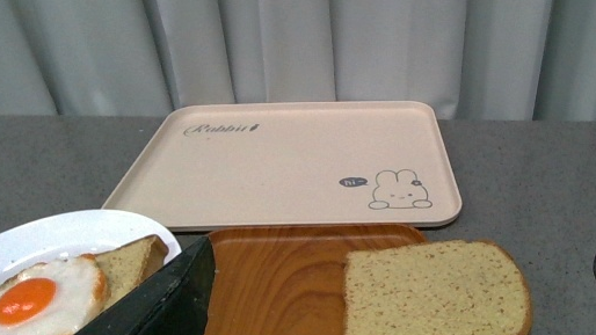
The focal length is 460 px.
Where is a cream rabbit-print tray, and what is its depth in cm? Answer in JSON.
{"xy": [283, 162], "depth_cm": 56.4}
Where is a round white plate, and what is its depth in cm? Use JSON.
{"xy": [70, 234], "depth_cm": 43.1}
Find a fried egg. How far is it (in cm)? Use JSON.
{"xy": [41, 306], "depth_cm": 32.5}
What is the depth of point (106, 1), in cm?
58.7
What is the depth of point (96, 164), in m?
0.572
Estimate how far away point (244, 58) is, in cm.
64.1
